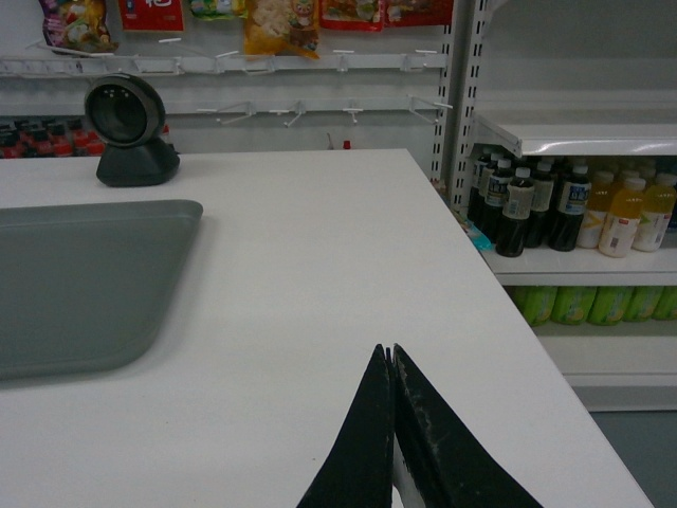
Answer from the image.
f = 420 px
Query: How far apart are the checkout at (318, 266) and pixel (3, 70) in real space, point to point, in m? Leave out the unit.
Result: 1.168
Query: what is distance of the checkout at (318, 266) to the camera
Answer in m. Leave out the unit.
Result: 0.380
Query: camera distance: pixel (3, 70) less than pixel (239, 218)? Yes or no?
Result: No
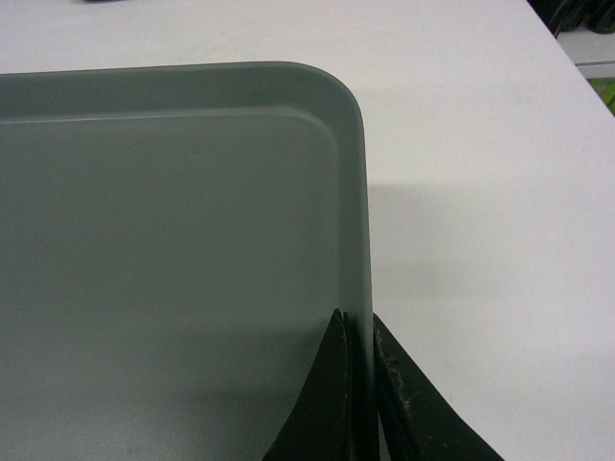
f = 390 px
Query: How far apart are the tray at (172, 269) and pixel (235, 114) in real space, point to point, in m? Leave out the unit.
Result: 0.068
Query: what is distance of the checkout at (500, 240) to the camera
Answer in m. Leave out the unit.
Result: 0.213
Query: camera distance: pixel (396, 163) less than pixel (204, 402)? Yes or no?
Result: No
